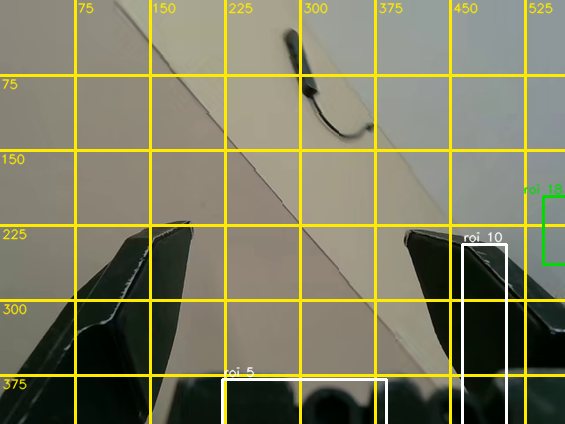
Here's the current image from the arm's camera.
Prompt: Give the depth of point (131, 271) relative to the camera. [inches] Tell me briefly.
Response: About 2.6 in.

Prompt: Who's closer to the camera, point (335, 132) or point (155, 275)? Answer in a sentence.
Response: That would be point (155, 275).

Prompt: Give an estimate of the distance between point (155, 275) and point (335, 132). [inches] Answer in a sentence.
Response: That's roughly 14.7 in.

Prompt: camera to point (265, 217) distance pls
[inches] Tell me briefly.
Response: 9.6 in from the camera.

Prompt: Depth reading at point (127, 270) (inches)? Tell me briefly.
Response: Depth: 2.6 in.

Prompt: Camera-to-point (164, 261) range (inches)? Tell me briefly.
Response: 3.1 in or so.

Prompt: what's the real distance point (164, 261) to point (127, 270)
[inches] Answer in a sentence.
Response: The distance is about 0.5 in.

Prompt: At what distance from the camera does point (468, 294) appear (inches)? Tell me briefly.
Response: Roughly 2.8 in from the viewpoint.

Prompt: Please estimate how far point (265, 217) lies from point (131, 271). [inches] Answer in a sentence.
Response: It comes to 7.0 in.

